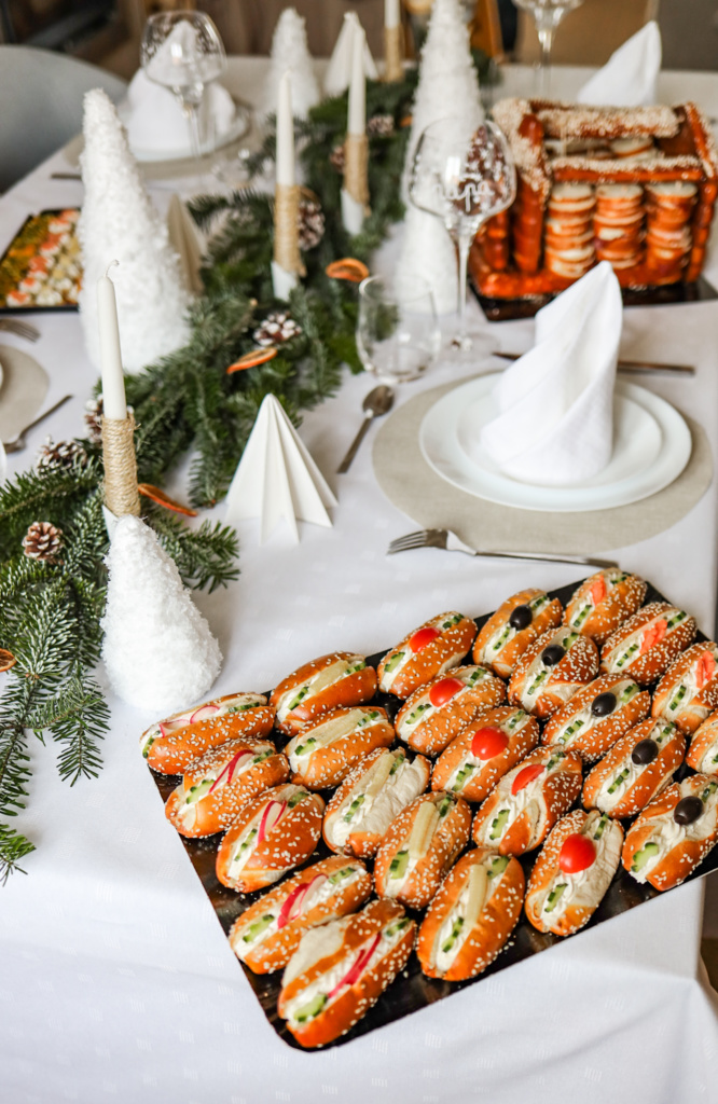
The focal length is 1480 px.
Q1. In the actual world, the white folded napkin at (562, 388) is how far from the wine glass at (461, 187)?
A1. roughly 0.30 m

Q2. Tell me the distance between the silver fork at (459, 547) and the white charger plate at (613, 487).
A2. Around 0.17 m.

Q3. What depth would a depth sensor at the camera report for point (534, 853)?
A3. Somewhere near 1.12 m.

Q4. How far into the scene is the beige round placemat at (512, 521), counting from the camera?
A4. Roughly 1.43 m from the viewpoint.

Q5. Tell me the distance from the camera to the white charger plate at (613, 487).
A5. 1.45 m or so.

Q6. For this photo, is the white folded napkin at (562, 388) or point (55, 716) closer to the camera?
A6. The nearer one is point (55, 716).

